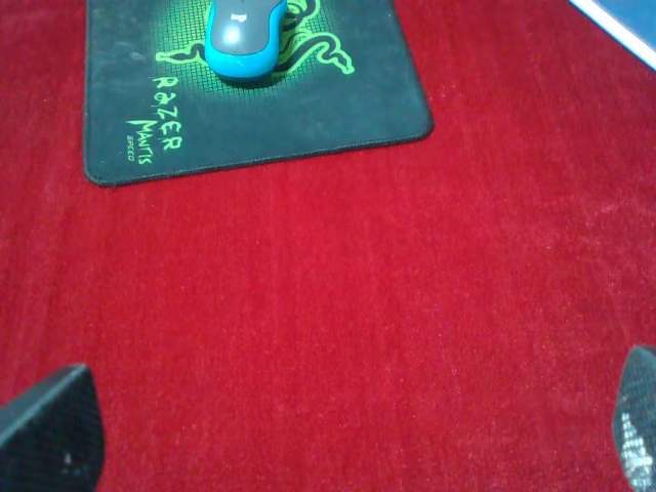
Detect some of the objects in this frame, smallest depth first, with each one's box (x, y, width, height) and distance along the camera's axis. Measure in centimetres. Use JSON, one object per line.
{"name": "blue computer mouse", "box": [205, 0, 82, 80], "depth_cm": 44.9}
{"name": "black mouse pad", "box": [85, 0, 348, 186], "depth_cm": 47.4}

